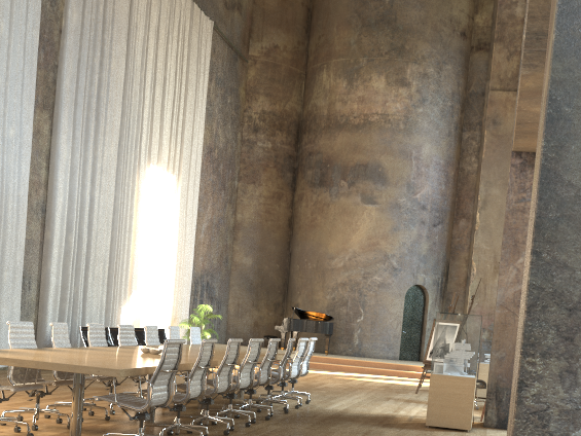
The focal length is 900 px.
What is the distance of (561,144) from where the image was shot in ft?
16.9

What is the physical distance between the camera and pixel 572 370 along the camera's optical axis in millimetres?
4973

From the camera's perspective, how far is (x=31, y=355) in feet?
26.1

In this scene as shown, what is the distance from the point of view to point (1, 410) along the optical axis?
9.76 metres

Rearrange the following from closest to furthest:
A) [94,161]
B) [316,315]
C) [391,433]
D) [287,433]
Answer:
1. [287,433]
2. [391,433]
3. [94,161]
4. [316,315]

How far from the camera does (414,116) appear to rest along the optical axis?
2713 centimetres

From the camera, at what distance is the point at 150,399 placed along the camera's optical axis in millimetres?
7447

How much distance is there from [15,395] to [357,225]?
16454 mm

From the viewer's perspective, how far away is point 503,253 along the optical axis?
41.5 feet

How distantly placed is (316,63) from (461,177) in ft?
18.4

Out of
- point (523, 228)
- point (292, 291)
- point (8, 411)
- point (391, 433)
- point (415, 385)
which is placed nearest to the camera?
point (8, 411)

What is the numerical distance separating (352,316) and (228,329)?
12.7 feet

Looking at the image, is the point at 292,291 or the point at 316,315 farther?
the point at 292,291

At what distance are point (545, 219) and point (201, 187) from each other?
19906 mm

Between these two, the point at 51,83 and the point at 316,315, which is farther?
the point at 316,315

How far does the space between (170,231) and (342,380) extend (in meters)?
5.62

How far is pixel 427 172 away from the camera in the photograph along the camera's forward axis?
89.1 ft

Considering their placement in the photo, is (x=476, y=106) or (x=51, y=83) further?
(x=476, y=106)

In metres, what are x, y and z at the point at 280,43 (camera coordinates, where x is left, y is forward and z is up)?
(0.30, 28.85, 5.19)

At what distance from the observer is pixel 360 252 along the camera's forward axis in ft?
87.5

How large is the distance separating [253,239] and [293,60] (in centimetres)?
568

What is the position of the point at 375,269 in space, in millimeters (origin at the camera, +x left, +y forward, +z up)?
(-2498, 26559, -1513)

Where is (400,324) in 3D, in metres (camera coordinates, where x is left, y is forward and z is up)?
(-3.25, 26.51, -3.11)
